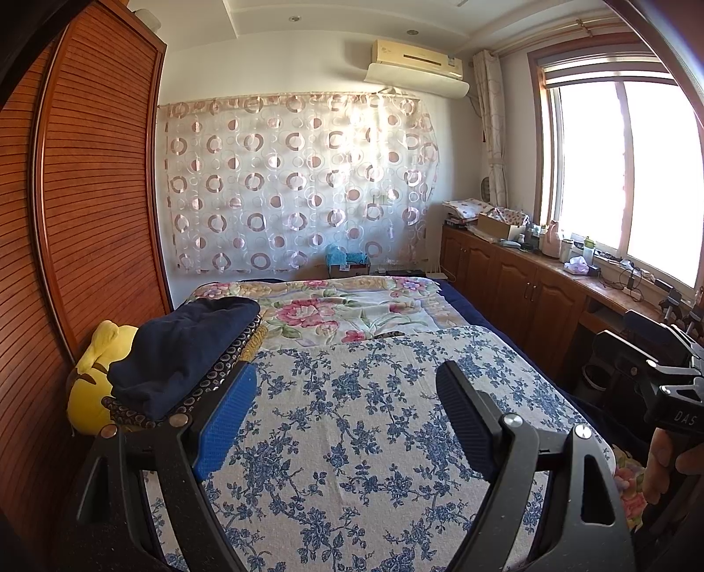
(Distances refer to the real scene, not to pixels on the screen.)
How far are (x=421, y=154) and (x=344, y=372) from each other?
208.6 cm

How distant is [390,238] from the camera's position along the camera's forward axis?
2.161 m

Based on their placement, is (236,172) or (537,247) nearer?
(537,247)

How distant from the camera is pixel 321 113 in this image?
1.704 metres

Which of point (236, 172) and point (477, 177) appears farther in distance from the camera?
point (477, 177)

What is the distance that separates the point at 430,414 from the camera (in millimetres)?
338

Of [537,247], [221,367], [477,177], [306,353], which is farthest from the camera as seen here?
[477,177]

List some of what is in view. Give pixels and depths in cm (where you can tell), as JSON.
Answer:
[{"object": "pink floral sheet", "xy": [352, 308], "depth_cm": 123.1}, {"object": "yellow plush toy", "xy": [95, 379]}, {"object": "wooden wardrobe", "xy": [88, 198]}]

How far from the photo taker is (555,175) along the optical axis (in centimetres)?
135.6

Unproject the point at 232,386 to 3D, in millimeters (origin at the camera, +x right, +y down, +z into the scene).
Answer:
(-41, 32, 90)

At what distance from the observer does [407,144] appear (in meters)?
1.888

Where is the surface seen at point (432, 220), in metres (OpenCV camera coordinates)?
(0.735, -0.669, 2.169)

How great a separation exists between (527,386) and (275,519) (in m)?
0.416

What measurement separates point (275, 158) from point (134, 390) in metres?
1.925

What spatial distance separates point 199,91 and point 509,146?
2511mm

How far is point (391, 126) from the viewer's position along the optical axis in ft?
5.966

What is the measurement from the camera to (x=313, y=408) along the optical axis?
0.349 meters

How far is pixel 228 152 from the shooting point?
1685 mm
